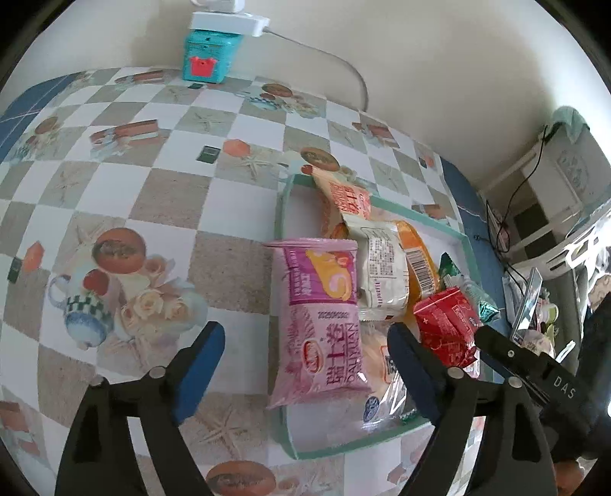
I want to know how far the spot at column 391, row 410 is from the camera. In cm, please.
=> 14.4 cm
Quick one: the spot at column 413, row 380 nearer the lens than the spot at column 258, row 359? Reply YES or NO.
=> YES
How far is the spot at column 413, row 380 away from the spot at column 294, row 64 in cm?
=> 46.0 cm
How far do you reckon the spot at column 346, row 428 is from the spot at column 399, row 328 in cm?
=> 12.6 cm
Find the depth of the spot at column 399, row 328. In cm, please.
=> 9.6 cm
